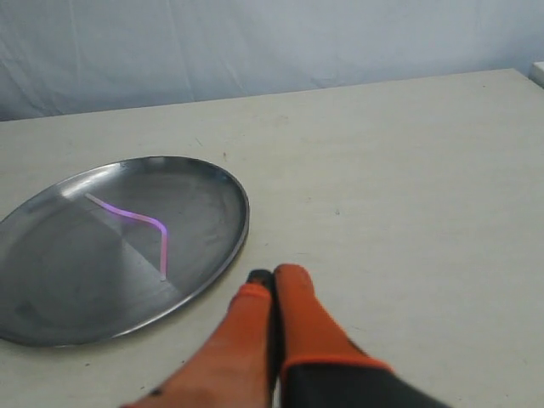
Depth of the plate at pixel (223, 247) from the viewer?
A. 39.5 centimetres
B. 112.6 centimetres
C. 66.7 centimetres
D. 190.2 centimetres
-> A
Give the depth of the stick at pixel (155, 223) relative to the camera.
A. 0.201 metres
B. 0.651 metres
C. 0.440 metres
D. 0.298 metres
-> C
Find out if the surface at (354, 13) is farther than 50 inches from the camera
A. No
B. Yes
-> A
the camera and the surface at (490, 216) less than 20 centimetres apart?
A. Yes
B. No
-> B
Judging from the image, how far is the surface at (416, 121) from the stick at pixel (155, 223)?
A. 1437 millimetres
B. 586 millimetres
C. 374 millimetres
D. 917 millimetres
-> C
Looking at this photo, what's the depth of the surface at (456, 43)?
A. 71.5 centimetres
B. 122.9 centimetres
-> A
